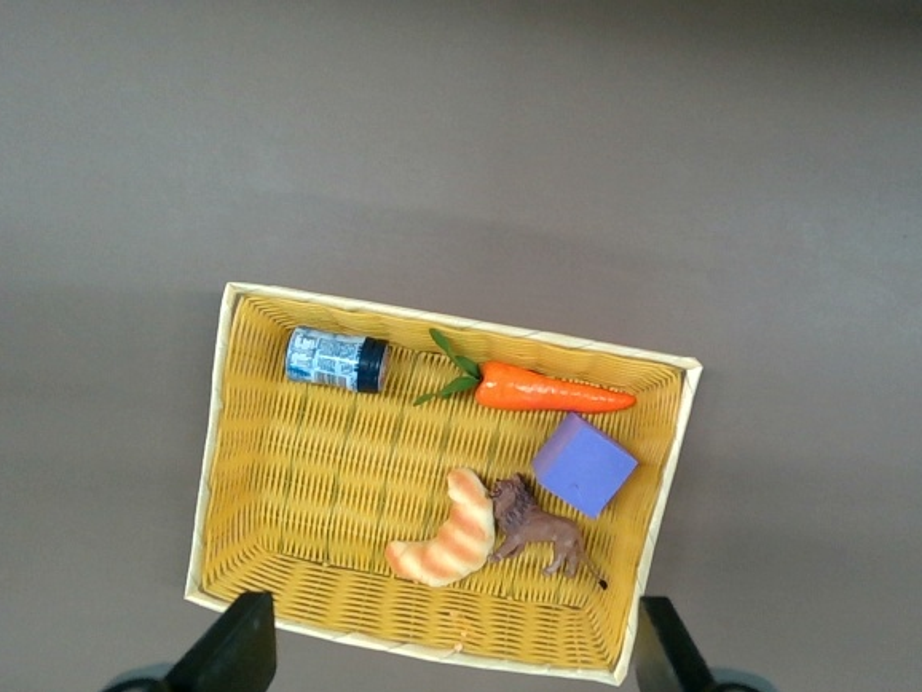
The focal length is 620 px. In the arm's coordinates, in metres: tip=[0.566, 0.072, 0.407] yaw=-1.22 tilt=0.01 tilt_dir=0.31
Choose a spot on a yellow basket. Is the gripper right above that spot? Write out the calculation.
Yellow basket: at (319, 474)
Going straight down, the gripper lands at: (486, 407)
Offset right in the image ≈ -0.156 m
Offset up in the image ≈ -0.065 m
Image right, in the arm's axes = (cos(yaw), sin(yaw)) = (cos(-1.22), sin(-1.22)) = (0.344, -0.939)
Image up, in the arm's axes = (-sin(yaw), cos(yaw)) = (0.939, 0.344)
Move = offset right * image right + offset up * image up = -0.156 * (0.344, -0.939) + (-0.065) * (0.939, 0.344) = (-0.115, 0.124) m
Target = tip + move = (0.566, 0.072) + (-0.115, 0.124) = (0.451, 0.196) m
Distance to move = sqrt((-0.115)^2 + 0.124^2) = 0.169 m
Lined up (within 0.02 m)? 0.169 >= 0.02, so no
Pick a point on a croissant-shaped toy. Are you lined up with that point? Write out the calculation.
Croissant-shaped toy: at (444, 558)
Going straight down, the gripper lands at: (486, 407)
Offset right in the image ≈ -0.040 m
Offset up in the image ≈ -0.135 m
Image right, in the arm's axes = (cos(yaw), sin(yaw)) = (cos(-1.22), sin(-1.22)) = (0.344, -0.939)
Image up, in the arm's axes = (-sin(yaw), cos(yaw)) = (0.939, 0.344)
Move = offset right * image right + offset up * image up = -0.040 * (0.344, -0.939) + (-0.135) * (0.939, 0.344) = (-0.141, -0.009) m
Target = tip + move = (0.566, 0.072) + (-0.141, -0.009) = (0.425, 0.063) m
Distance to move = sqrt((-0.141)^2 + (-0.009)^2) = 0.141 m
Lined up (within 0.02 m)? 0.141 >= 0.02, so no
